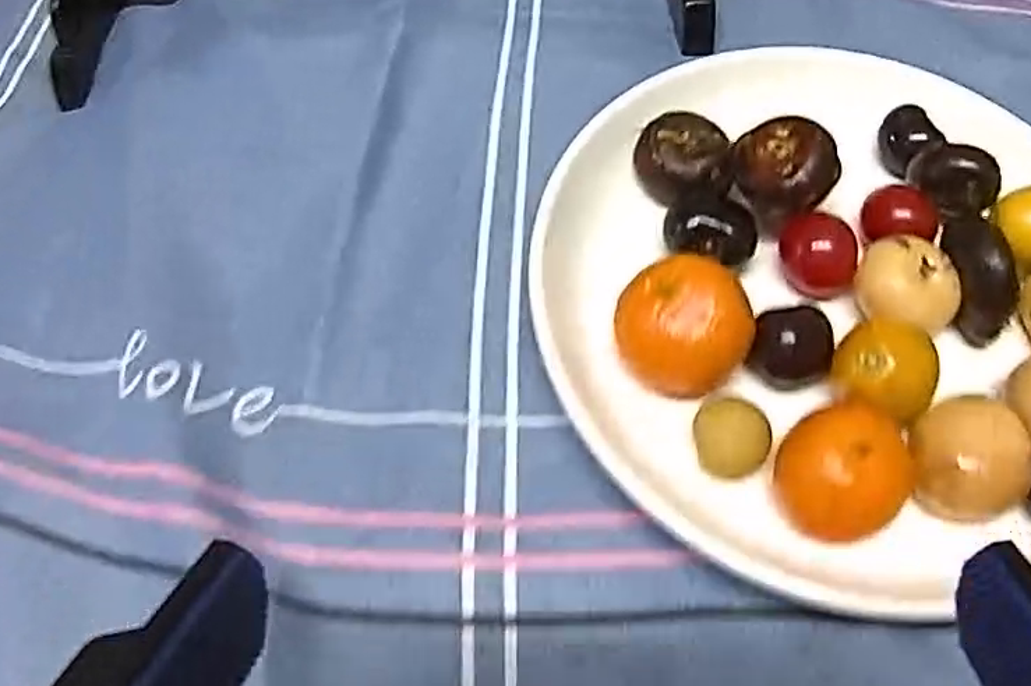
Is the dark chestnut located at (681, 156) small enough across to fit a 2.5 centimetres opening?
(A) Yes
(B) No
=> B
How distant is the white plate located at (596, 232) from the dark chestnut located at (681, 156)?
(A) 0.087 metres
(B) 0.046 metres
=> B
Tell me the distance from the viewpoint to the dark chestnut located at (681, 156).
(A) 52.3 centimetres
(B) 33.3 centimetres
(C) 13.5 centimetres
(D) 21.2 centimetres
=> B
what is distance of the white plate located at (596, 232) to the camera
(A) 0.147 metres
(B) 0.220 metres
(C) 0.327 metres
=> C
